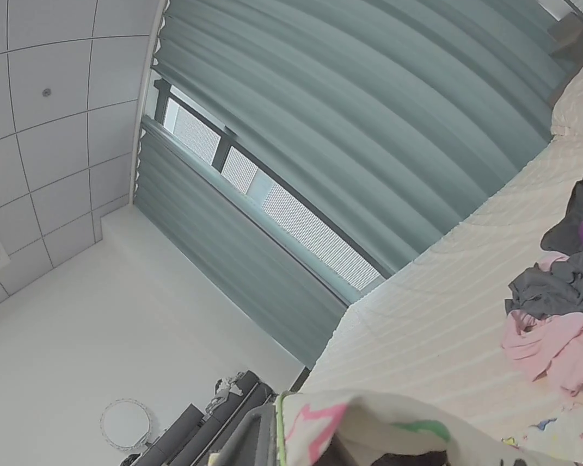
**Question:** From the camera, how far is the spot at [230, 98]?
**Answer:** 1.91 metres

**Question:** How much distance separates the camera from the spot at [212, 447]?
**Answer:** 1.95 metres

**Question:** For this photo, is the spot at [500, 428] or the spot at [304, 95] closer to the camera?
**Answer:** the spot at [500, 428]

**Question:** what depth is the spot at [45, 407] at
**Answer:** 1.79 metres

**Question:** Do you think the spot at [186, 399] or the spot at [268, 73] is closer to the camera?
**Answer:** the spot at [268, 73]

